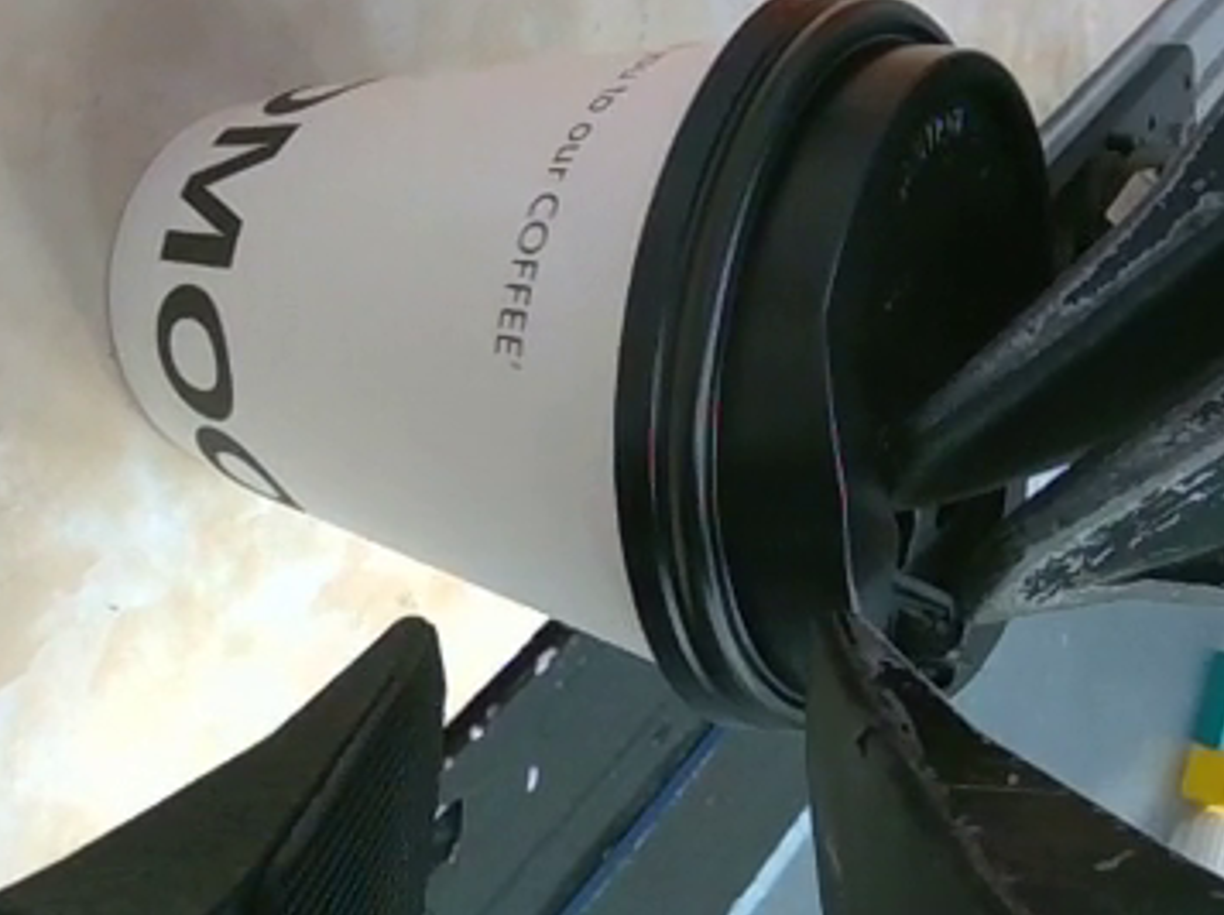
### The takeout coffee cup at pixel [543, 310]: how wide in cm?
7.1

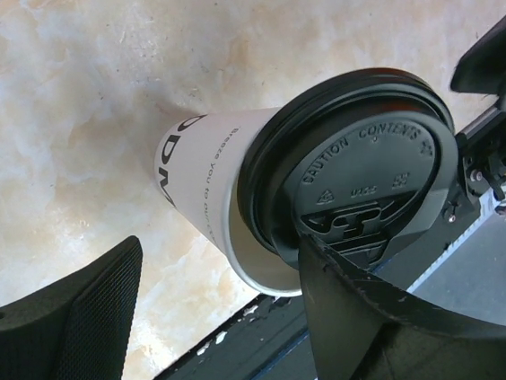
### The lid at pixel [349, 169]: how wide in cm?
8.4

